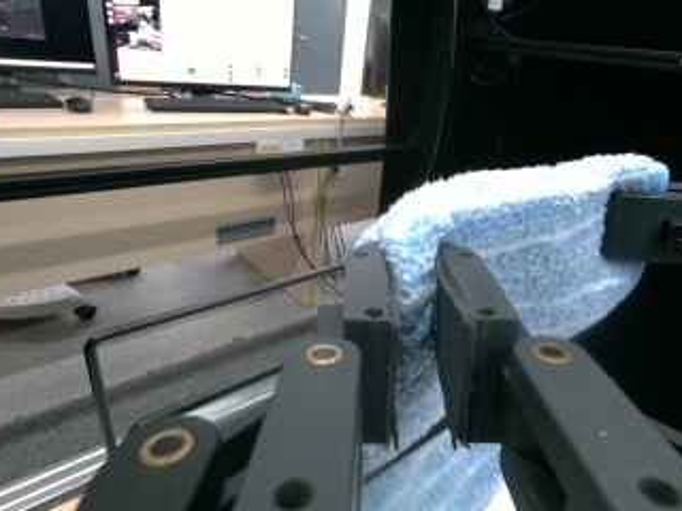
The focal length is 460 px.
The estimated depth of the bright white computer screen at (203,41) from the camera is 5.0ft.
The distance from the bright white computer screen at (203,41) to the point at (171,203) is 1.9ft.
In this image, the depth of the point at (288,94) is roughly 5.8ft.
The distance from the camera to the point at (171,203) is 4.4ft.
